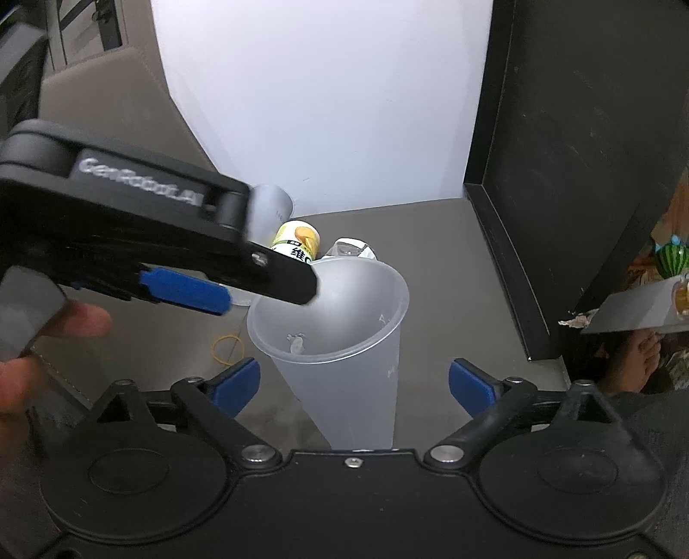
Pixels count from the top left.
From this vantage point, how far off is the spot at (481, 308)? 31.8 centimetres
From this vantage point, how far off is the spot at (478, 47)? 32.0 centimetres
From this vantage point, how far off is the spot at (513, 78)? 31.6 centimetres
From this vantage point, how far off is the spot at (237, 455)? 5.6 centimetres
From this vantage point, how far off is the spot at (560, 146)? 24.1 centimetres
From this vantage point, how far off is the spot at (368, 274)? 15.8 centimetres
